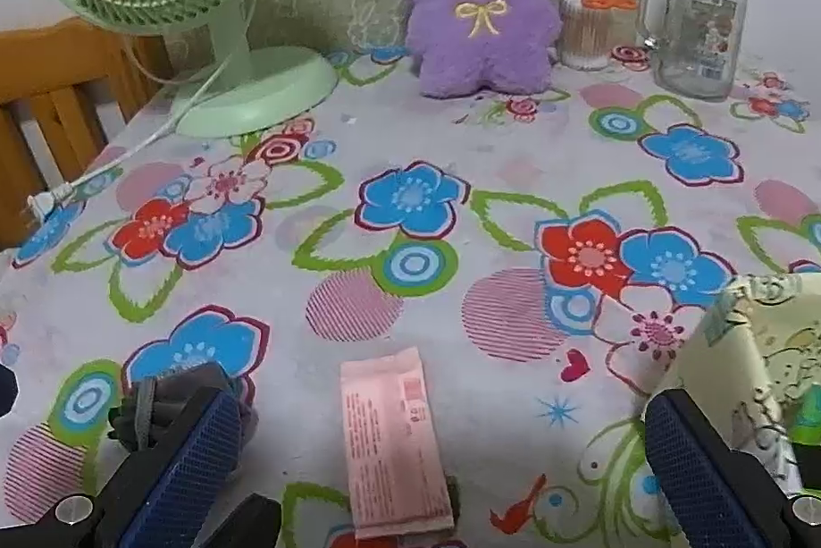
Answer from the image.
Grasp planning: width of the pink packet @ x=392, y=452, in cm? 3.9 cm
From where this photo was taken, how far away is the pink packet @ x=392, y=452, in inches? 8.7 in
